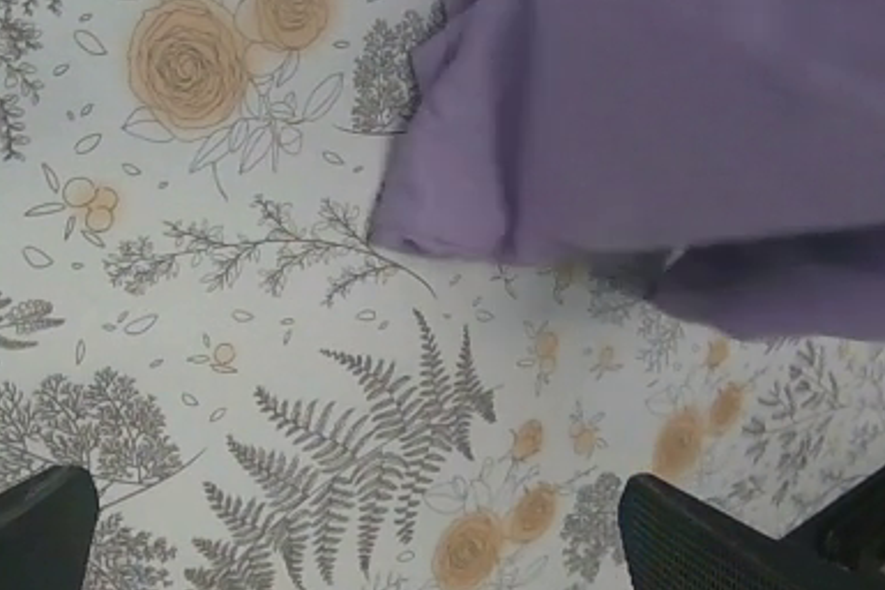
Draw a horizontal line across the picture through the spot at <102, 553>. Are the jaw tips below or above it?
Above.

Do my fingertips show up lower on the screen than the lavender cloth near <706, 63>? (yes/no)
Yes.

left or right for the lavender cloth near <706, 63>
right

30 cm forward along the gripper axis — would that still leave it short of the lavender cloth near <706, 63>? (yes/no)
No.

